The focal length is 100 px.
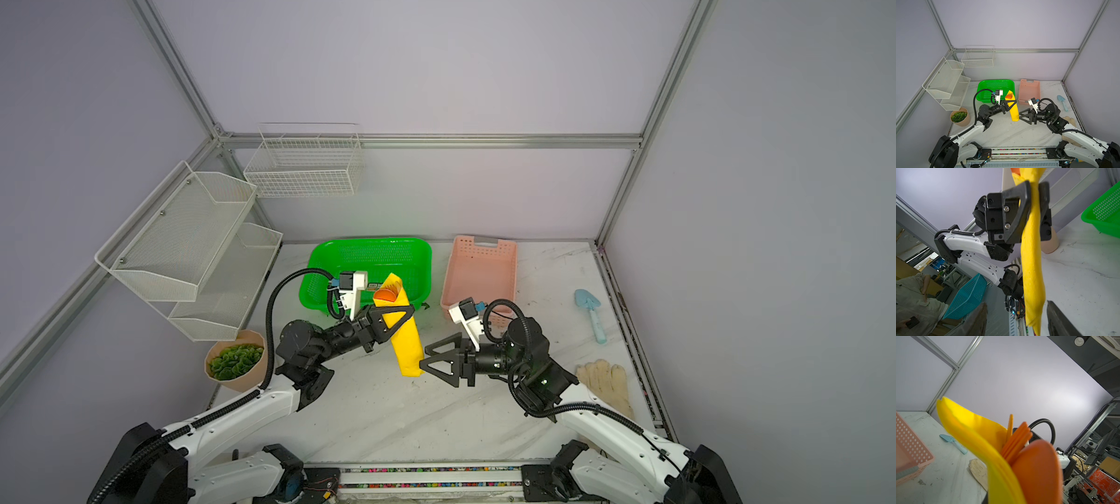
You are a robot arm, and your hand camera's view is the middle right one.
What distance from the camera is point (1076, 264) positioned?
1.277ft

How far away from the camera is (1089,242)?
409 millimetres

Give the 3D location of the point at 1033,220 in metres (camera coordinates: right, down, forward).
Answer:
(0.021, -0.024, 0.080)

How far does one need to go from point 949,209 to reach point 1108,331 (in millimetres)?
825

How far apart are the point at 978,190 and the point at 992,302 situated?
0.632 meters

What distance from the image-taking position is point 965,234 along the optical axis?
0.357 meters

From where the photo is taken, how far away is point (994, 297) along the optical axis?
66.3 cm

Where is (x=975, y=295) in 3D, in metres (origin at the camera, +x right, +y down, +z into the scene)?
(-0.213, 0.272, 0.701)

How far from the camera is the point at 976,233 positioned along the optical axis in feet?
1.084

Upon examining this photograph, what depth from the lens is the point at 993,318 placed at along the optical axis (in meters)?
0.545

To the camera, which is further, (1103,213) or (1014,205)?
(1103,213)

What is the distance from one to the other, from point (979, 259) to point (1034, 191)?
393 mm

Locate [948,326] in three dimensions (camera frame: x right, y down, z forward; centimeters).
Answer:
(-76.4, 89.6, 138.2)

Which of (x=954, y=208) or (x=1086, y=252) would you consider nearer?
(x=1086, y=252)

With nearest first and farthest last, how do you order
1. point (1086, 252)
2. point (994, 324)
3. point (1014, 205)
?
point (1014, 205) < point (1086, 252) < point (994, 324)

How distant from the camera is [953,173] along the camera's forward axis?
0.548 metres

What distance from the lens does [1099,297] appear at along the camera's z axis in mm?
273

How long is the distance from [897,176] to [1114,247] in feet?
3.412

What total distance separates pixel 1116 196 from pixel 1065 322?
0.573 meters

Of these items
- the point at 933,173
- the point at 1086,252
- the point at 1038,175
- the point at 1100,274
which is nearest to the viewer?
the point at 1038,175

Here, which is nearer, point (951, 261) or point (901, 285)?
point (951, 261)

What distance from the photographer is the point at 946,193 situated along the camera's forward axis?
0.590 meters

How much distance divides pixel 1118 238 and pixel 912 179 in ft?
3.240
